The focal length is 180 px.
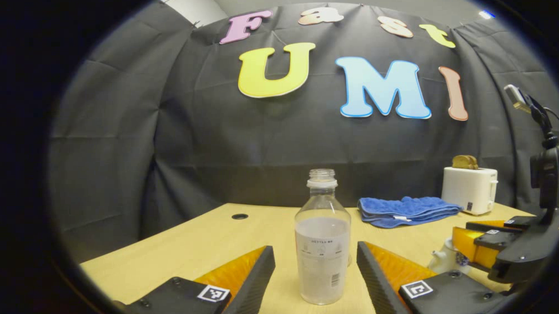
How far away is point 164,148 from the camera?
0.795 meters

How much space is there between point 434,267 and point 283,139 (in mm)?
615

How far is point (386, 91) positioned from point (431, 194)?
1.648ft

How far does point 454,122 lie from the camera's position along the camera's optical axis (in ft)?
1.522

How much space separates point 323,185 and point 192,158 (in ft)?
2.417

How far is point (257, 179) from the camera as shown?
26.86 inches

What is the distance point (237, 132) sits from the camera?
0.700 meters

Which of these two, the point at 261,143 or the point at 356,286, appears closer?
the point at 356,286

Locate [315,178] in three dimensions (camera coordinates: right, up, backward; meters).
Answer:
(0.037, -0.025, -0.182)

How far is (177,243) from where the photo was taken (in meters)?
0.356

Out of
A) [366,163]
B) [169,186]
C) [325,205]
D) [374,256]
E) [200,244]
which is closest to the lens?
[374,256]

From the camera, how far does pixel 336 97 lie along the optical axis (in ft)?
1.977

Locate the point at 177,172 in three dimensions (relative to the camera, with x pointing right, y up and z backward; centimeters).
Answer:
(-51.2, -7.5, -77.6)

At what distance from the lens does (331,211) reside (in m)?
0.163

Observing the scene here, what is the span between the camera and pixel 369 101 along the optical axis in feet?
1.845

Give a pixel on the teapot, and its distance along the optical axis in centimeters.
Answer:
(444, 255), 12.5 centimeters

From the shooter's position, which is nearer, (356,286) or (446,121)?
(356,286)

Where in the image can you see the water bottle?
(322, 244)

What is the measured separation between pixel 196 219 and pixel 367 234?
0.551 meters
